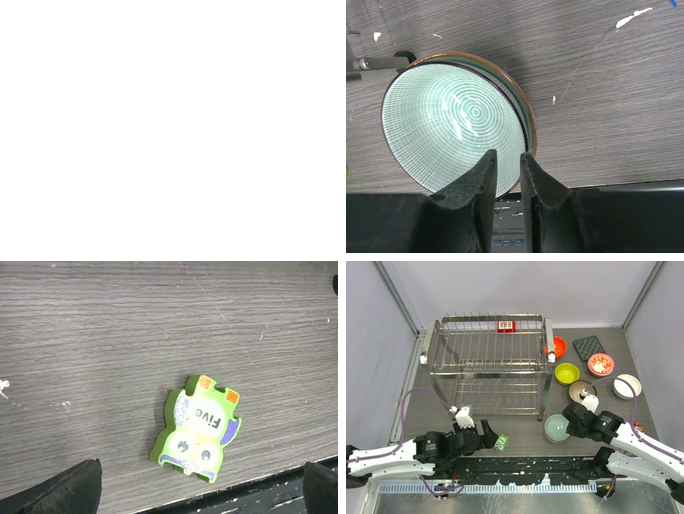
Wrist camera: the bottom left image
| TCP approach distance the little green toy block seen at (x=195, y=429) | 7.2 centimetres |
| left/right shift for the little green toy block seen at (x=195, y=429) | 0.5 centimetres left |
